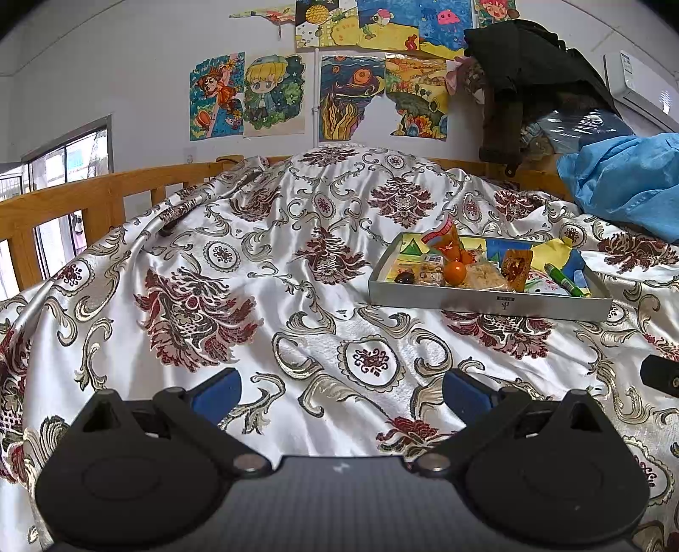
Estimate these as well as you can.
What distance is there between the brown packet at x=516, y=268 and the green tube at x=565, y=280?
3.5 in.
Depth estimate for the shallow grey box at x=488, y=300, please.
14.5 in.
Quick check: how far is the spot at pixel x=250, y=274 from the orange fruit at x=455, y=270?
11.8 in.
